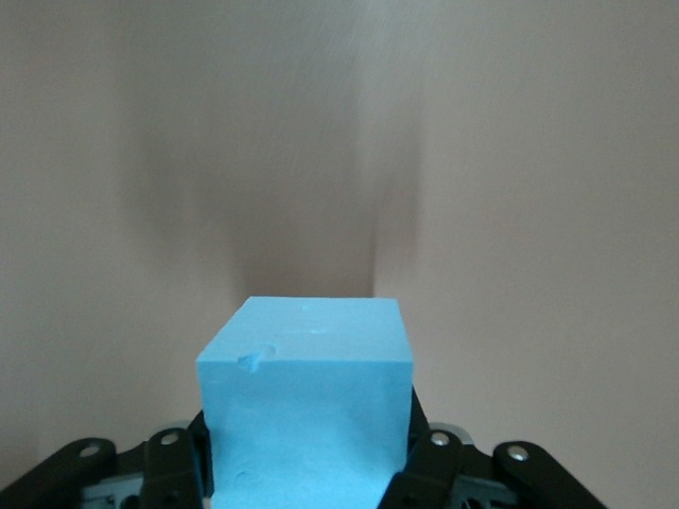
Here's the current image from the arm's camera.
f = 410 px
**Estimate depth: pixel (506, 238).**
About 8.3 in from the camera.

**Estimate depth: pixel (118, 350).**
About 8.3 in from the camera.

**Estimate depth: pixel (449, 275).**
About 8.4 in from the camera.

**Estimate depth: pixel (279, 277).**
About 8.2 in from the camera.

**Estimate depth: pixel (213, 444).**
About 4.8 in from the camera.

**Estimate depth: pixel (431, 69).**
About 7.7 in from the camera.

